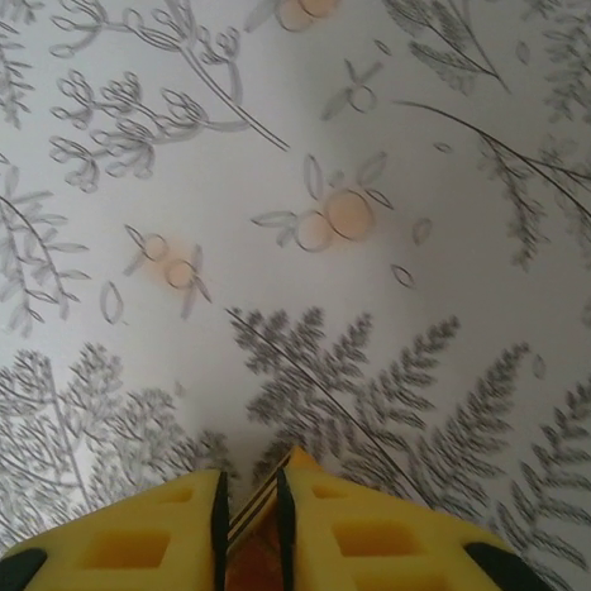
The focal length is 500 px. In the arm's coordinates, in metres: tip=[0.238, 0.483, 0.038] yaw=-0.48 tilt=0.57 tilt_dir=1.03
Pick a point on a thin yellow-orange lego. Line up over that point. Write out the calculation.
Thin yellow-orange lego: at (252, 567)
Where the gripper would land: (248, 470)
Error right in the picture ≈ 0.000 m
Error up in the picture ≈ -0.020 m
Picture right, in the arm's axes = (cos(yaw), sin(yaw)) = (cos(-0.48), sin(-0.48)) = (0.887, -0.462)
Picture up, in the arm's axes = (-sin(yaw), cos(yaw)) = (0.462, 0.887)
Move = error right · picture right + error up · picture up = 0.000 · (0.887, -0.462) + (-0.020) · (0.462, 0.887) = (-0.009, -0.018) m
New position = tip + move = (0.238, 0.483) + (-0.009, -0.018) = (0.229, 0.465) m
Length of the move = √((-0.009)² + (-0.018)²) = 0.02012 m
Lined up to begin with (within 0.02 m)? 0.02012 ≥ 0.02, so no
